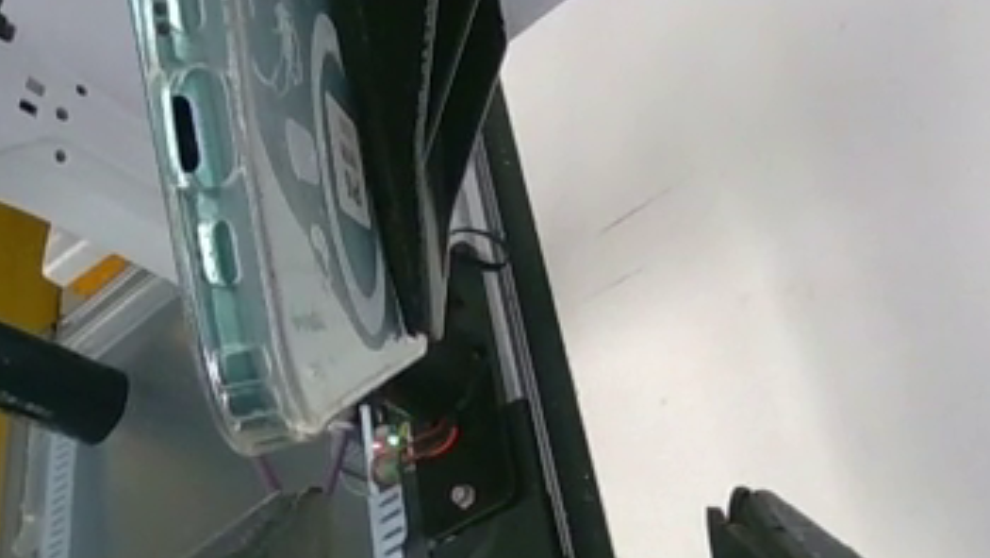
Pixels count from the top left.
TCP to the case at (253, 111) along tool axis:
26 millimetres.
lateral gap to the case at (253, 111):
Left by 32 millimetres.
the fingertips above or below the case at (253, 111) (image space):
Below.
